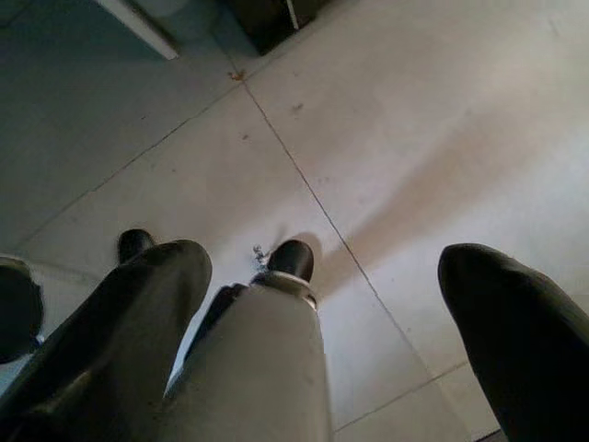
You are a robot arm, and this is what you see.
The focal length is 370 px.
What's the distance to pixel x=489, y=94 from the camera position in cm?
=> ~58.1 cm
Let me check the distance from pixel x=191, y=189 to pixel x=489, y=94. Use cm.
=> ~50.6 cm
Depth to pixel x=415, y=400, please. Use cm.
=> ~59.9 cm
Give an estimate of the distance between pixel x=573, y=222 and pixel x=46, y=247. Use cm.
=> ~89.7 cm
